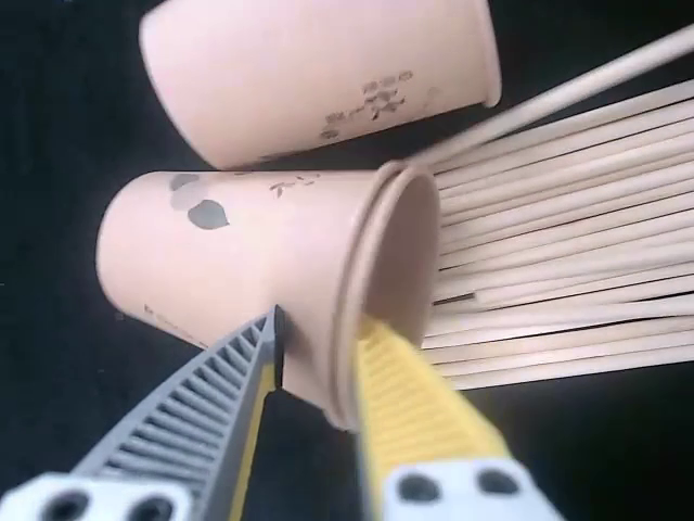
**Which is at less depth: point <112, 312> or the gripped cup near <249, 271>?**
Between point <112, 312> and the gripped cup near <249, 271>, the one that comes first in depth is the gripped cup near <249, 271>.

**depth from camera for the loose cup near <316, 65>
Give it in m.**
Looking through the camera, the loose cup near <316, 65> is about 0.133 meters away.

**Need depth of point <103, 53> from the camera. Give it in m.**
From the viewpoint of this photo, point <103, 53> is 0.196 meters away.

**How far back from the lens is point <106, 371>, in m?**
The distance from the camera to point <106, 371> is 0.211 meters.

